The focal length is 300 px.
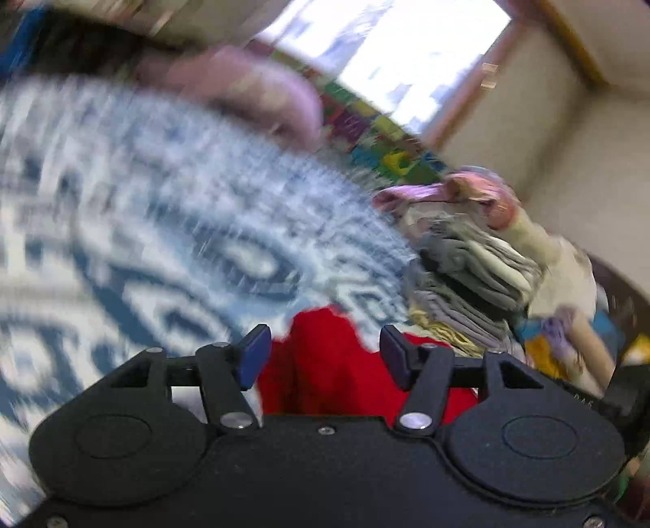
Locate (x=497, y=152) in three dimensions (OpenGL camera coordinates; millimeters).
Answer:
(1108, 709, -1663)

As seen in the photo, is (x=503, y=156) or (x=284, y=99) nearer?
(x=284, y=99)

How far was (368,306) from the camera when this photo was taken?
0.443 m

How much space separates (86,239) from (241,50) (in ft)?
5.124

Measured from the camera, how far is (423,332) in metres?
0.494

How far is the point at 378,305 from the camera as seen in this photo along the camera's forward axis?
46.4 centimetres

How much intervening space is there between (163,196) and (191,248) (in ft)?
0.336

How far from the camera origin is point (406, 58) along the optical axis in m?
1.451

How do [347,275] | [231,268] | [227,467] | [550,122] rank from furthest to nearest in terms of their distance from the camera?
[550,122] → [347,275] → [231,268] → [227,467]

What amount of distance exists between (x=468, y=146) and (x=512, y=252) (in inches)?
56.16

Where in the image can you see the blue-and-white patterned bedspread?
(163,228)

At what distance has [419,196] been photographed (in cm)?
110.4

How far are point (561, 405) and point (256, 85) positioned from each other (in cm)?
118.5

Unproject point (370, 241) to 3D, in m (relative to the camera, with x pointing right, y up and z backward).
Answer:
(0.108, 0.048, -0.743)

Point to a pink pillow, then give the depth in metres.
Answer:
[252, 94], 0.964 metres

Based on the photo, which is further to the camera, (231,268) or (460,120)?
(460,120)

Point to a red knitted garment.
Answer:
[325, 362]

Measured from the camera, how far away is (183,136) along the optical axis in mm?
563

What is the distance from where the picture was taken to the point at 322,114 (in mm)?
1532

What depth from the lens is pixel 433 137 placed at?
5.393 feet
